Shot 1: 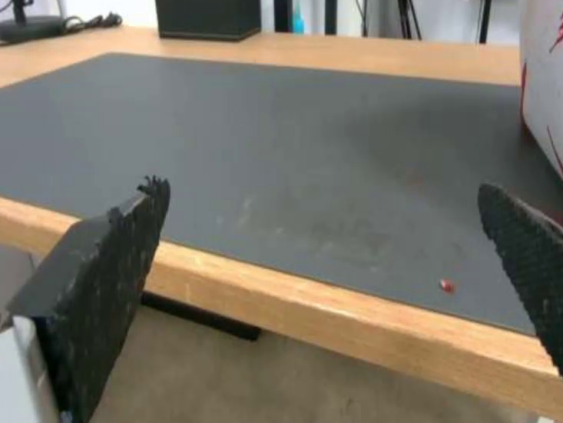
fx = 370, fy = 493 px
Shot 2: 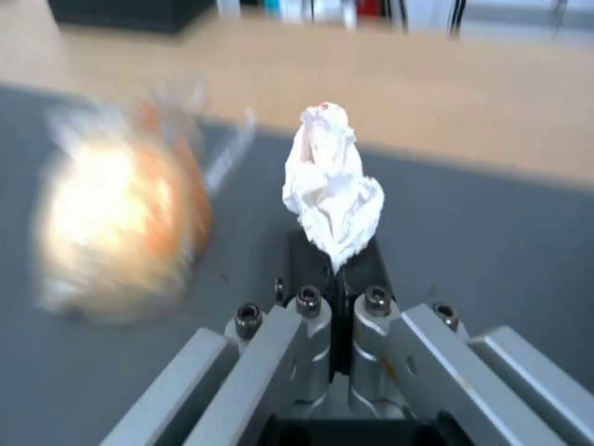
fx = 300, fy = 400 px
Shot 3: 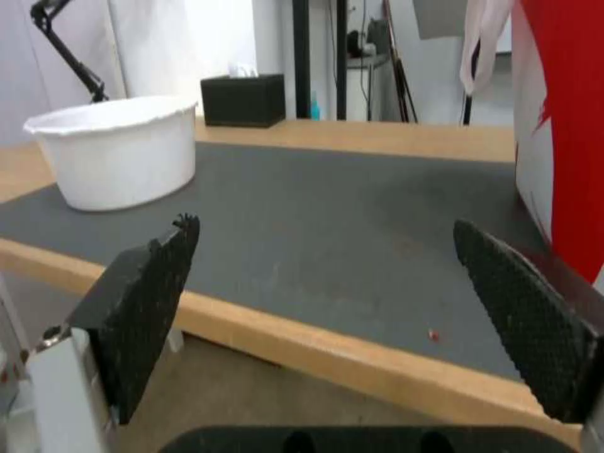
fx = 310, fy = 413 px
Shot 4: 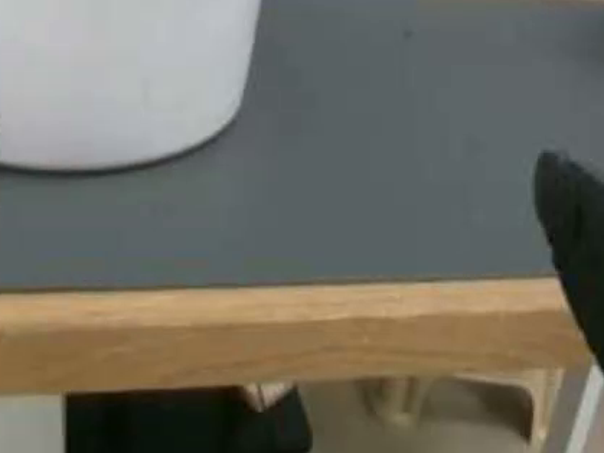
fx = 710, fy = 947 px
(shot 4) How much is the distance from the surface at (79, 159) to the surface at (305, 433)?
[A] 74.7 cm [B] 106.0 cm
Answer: [B]
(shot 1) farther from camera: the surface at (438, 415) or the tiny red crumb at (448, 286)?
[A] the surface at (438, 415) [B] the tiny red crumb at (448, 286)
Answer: [A]
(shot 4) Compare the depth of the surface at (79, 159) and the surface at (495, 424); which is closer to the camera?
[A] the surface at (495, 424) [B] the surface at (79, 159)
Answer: [B]
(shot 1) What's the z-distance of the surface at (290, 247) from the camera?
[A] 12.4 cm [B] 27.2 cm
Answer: [B]
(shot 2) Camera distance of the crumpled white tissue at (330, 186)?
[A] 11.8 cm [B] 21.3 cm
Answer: [A]
